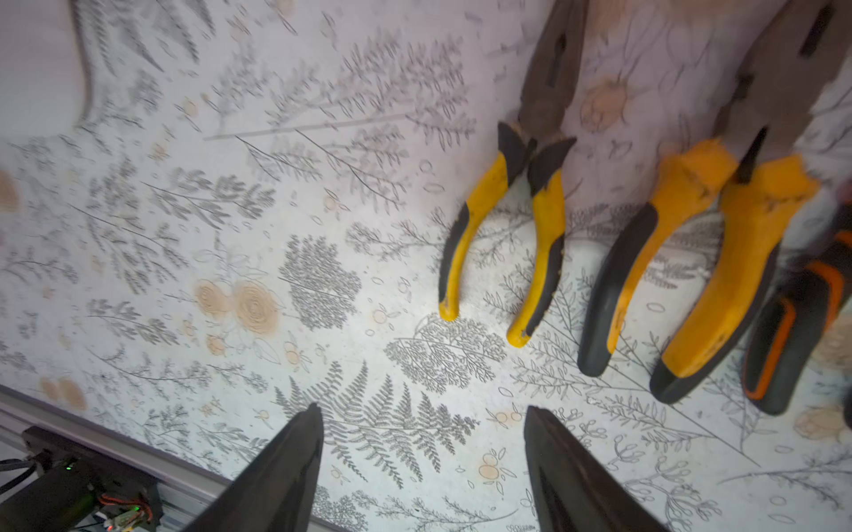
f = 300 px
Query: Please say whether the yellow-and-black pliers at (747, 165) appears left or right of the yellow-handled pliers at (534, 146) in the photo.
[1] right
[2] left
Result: [1] right
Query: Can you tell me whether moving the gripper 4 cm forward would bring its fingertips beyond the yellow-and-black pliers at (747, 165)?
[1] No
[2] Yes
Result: [1] No
